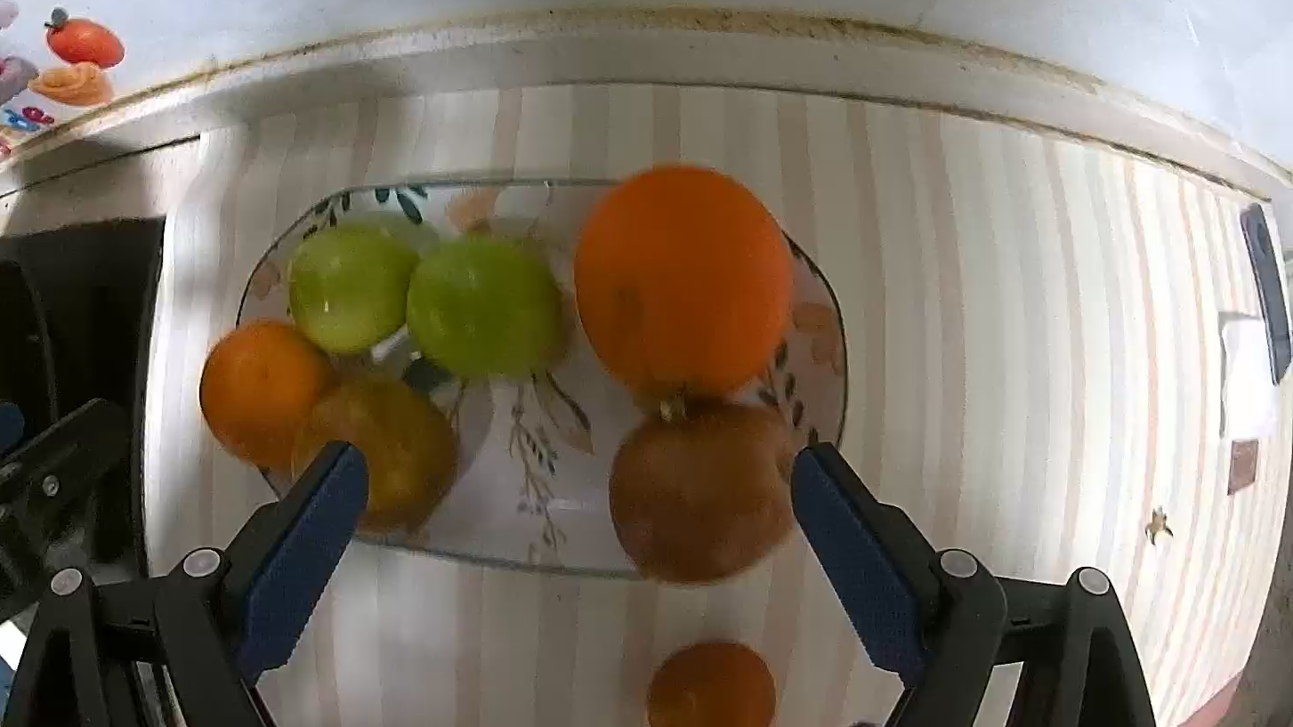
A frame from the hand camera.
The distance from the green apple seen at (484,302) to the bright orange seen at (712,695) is 17.3 centimeters.
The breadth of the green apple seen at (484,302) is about 5.7 centimeters.
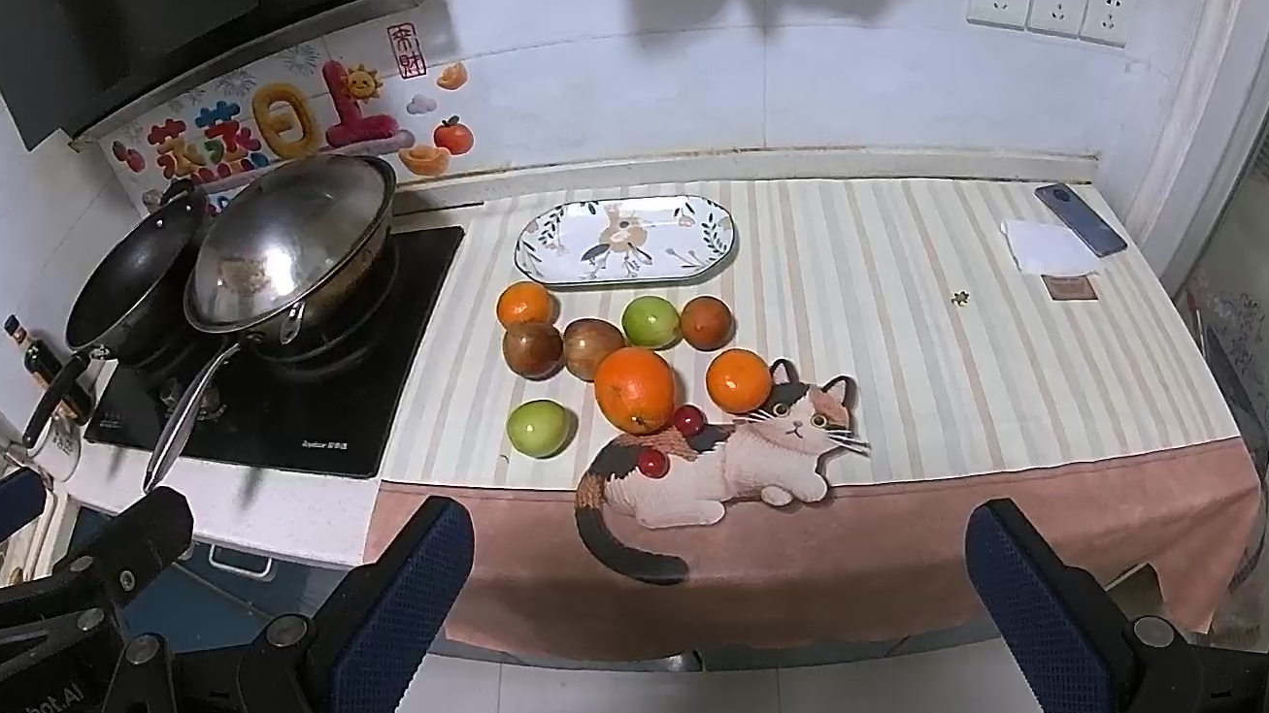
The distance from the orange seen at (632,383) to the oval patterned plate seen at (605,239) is 27.8 centimeters.
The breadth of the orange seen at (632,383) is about 7.6 centimeters.
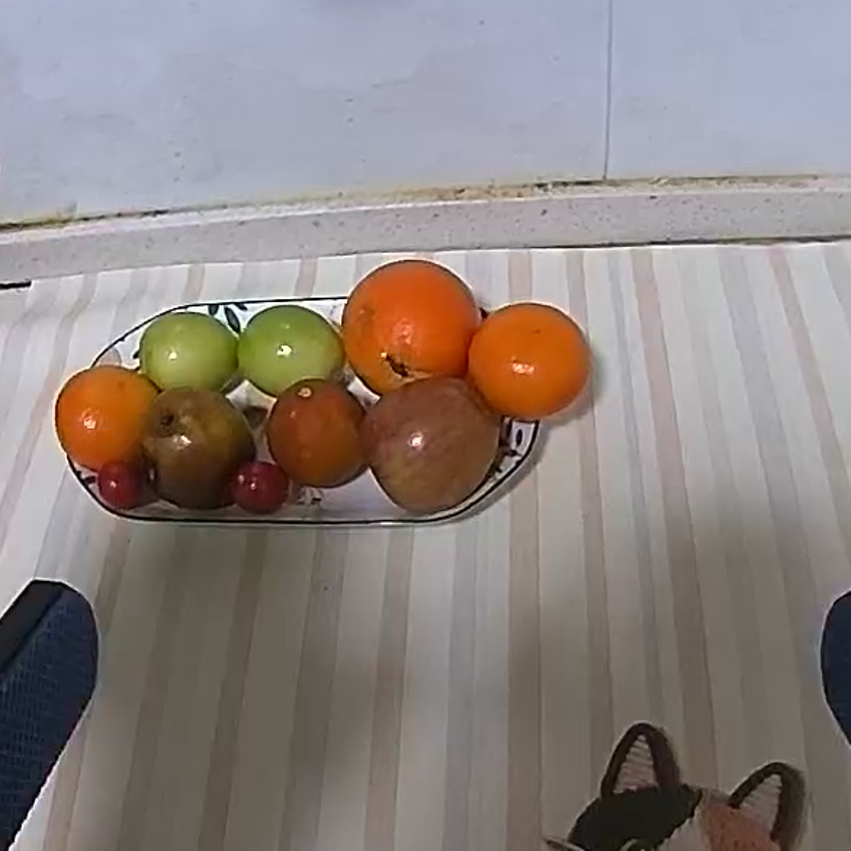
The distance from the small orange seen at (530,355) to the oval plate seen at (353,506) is 12.3 centimeters.
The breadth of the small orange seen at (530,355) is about 6.1 centimeters.
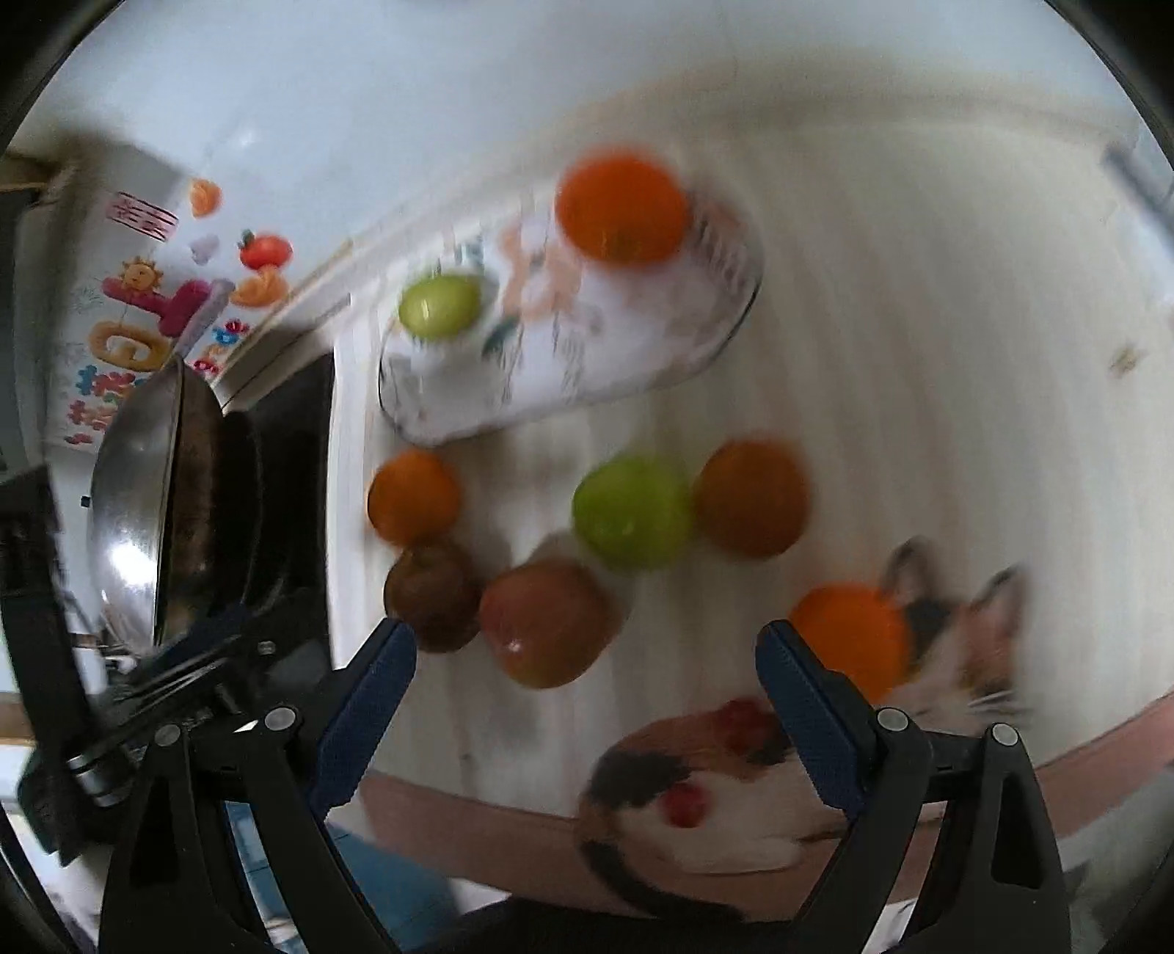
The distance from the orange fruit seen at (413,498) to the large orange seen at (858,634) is 25.1 centimeters.
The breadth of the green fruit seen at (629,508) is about 5.7 centimeters.
